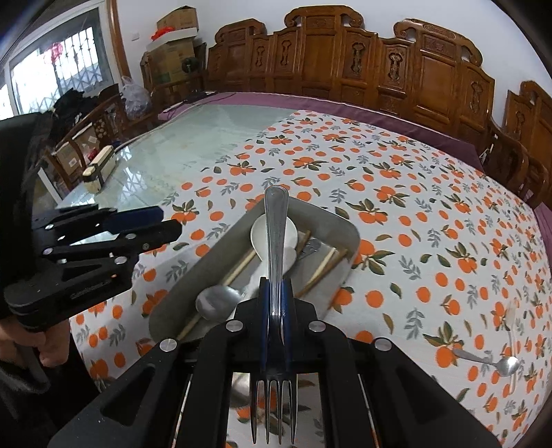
> At what distance from the camera does the metal fork seen at (276,248) appear?
141mm.
> The bench seen at (422,83) — depth?
693mm.
> Using depth, how far is the grey metal spoon seen at (217,301) from the grey metal tray seen at (340,220)?
153mm.
> Which one is closer to the lens, the spot at (370,133) or the chopsticks seen at (324,266), in this image?
The chopsticks seen at (324,266).
> Depth to the grey metal spoon seen at (217,301), please.
205mm.
> Along the viewing direction, how far away is the grey metal tray seen at (340,220)?
217mm.
> Does the gap between the lens and the spot at (191,59) exceed 750mm?
Yep.
> How far into the scene is the spot at (226,129), counting from the camera?
551mm.
